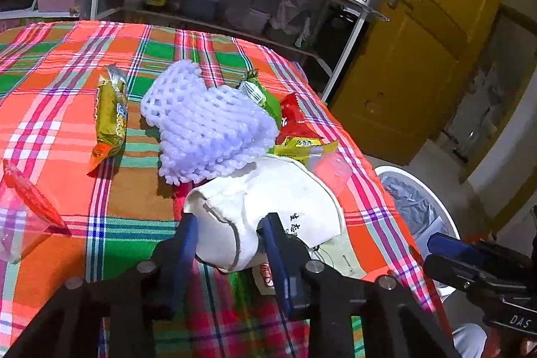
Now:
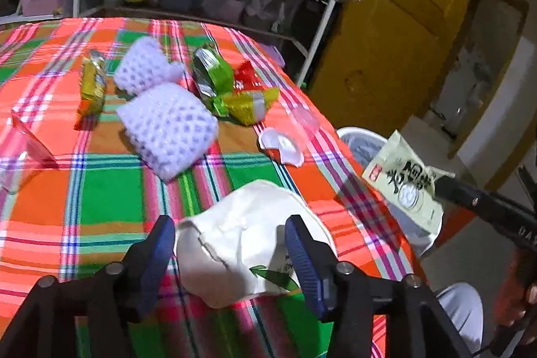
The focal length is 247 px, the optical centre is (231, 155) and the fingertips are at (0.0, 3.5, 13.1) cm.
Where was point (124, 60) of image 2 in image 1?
[156, 87]
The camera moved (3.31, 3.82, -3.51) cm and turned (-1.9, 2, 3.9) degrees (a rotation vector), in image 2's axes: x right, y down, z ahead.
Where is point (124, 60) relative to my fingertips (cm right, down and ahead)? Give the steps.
Same point in image 1: (156, 87)
Lens distortion: too large to triangulate
Estimated depth: about 20.4 cm
Right of the camera: about -10.1 cm
Down from the camera: about -9.0 cm
Offset = (right, down, depth) - fingertips = (-10.1, -9.0, 20.4) - (0.0, 3.5, 13.1) = (-10.1, -12.5, 7.3) cm
Would the fingertips close on that exact spot? no
